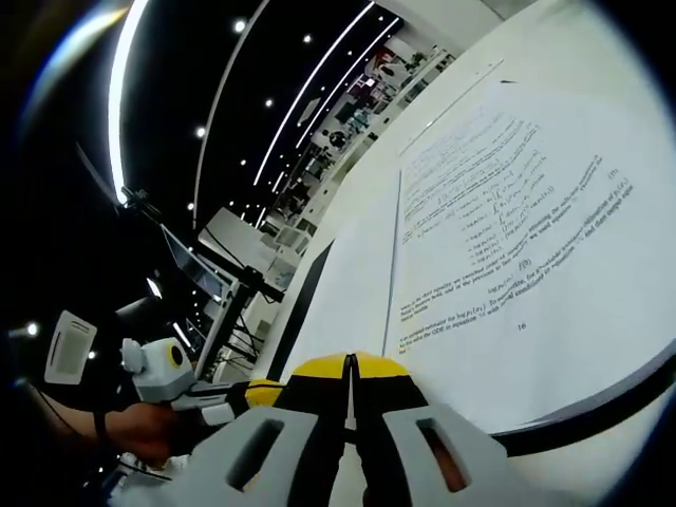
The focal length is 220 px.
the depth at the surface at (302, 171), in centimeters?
530.3 centimeters

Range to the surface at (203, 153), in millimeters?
2586 millimeters

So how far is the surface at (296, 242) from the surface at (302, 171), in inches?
109.7 inches

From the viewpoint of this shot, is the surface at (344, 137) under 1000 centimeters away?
yes

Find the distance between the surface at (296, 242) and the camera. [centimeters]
335.2 centimeters

